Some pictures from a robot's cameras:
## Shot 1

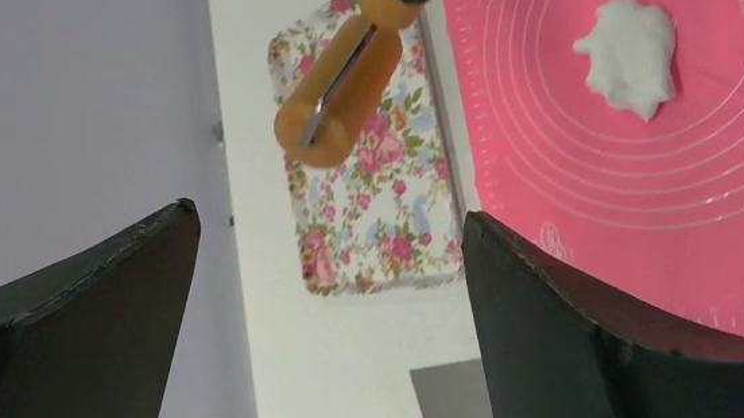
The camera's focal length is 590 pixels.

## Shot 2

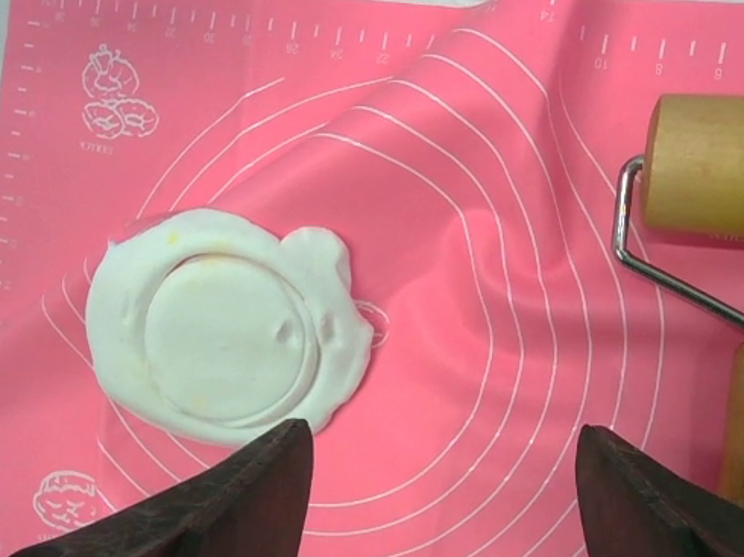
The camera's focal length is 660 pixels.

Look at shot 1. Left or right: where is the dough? Right
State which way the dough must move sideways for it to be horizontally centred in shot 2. Right
